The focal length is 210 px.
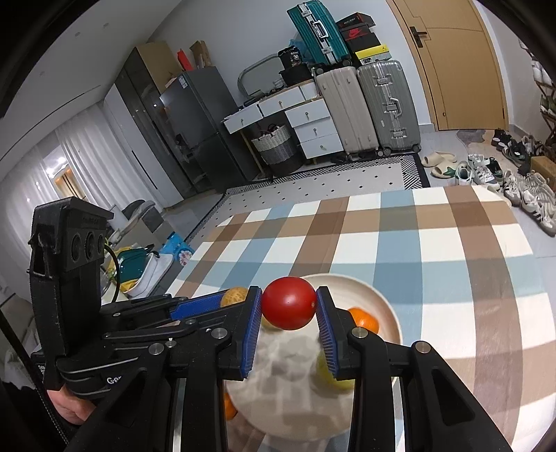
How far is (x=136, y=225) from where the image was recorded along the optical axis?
40.90 inches

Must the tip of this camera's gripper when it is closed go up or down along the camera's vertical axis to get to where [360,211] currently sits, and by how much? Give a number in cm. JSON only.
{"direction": "up", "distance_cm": 8.3}

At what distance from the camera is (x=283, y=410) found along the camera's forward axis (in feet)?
0.49

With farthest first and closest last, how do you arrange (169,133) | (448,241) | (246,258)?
(169,133)
(246,258)
(448,241)

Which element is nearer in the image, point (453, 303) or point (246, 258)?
point (453, 303)

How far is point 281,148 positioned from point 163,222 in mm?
1159

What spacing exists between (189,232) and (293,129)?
1.30 meters

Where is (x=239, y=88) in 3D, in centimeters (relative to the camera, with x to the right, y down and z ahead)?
(-47.1, -146.0, 162.7)

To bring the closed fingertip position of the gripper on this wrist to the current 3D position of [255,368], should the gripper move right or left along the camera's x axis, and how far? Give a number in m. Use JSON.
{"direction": "left", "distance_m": 0.036}

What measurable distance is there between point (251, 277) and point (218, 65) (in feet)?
7.30

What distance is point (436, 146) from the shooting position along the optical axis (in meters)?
1.16

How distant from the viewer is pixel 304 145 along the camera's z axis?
5.157 feet

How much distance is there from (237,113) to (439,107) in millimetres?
1708

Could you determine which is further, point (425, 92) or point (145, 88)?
point (145, 88)

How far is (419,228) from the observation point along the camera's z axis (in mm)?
246

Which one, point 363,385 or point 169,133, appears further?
point 169,133

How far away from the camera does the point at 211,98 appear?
1517mm

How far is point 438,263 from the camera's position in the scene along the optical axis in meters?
0.20

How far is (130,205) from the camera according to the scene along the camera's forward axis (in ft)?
4.92

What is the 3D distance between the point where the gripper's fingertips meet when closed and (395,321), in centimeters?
10.1

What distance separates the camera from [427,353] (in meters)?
0.06

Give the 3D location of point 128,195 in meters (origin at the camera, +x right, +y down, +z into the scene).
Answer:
(-2.213, -0.629, 2.293)

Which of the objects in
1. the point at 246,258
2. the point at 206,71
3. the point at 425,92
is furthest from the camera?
the point at 206,71

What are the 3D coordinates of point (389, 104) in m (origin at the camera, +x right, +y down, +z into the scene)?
(0.662, -0.894, 1.071)

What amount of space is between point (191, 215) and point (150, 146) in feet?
3.60

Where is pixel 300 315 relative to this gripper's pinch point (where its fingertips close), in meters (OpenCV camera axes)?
(0.005, 0.002, -0.025)

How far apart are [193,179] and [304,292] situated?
101.27 inches
